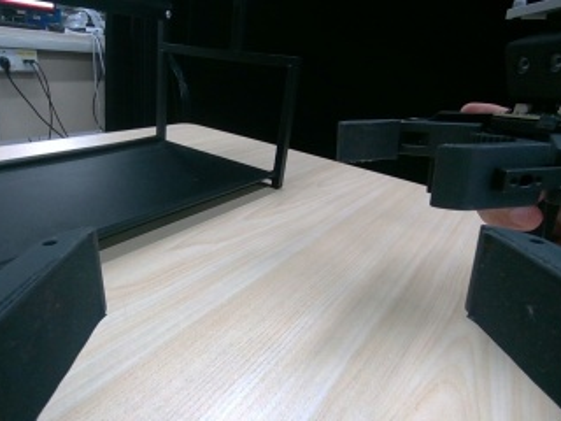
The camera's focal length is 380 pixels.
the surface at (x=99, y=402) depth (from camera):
6 inches.
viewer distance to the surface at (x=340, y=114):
44 inches.
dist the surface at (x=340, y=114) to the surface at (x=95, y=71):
46 inches.
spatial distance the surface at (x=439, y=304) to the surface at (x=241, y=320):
5 inches.
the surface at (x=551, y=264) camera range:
3 inches.
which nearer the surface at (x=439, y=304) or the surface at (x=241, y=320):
The surface at (x=241, y=320).
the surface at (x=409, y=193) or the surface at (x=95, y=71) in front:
The surface at (x=409, y=193).
